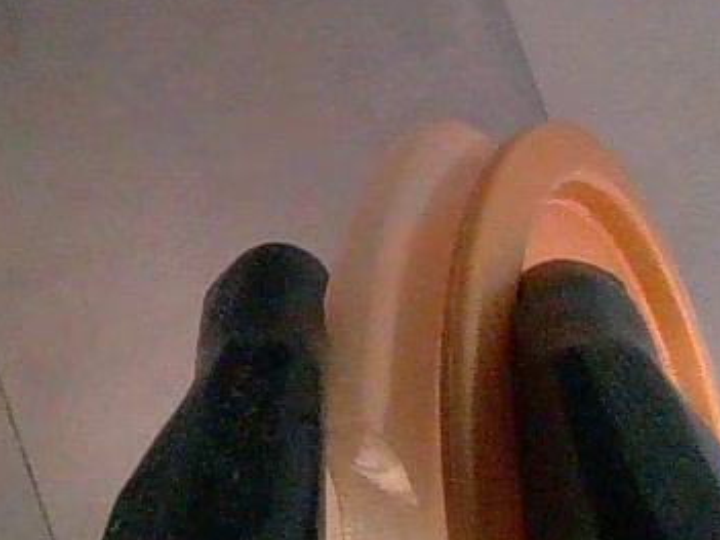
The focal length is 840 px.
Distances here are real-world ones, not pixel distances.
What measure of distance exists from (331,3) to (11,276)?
31.8cm

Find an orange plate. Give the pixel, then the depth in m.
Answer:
(487, 311), 0.088 m

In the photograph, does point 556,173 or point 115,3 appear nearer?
point 556,173

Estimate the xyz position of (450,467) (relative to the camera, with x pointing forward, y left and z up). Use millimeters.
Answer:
(77, -8, -18)

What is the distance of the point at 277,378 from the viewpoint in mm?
71

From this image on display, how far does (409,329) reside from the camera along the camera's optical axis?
83mm

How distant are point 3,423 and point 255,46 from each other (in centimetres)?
34.0

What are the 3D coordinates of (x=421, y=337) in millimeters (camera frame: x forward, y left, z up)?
(83, -6, -7)

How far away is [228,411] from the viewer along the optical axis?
67mm

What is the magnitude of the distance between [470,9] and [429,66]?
5.5 centimetres

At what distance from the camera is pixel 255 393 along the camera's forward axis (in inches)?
2.73

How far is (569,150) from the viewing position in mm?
128

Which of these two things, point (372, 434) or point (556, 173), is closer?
point (372, 434)

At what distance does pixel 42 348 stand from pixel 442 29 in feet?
1.268

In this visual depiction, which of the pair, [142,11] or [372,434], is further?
[142,11]

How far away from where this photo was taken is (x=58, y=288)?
627 mm

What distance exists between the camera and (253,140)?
0.632 m

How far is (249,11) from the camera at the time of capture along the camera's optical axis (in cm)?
63.4
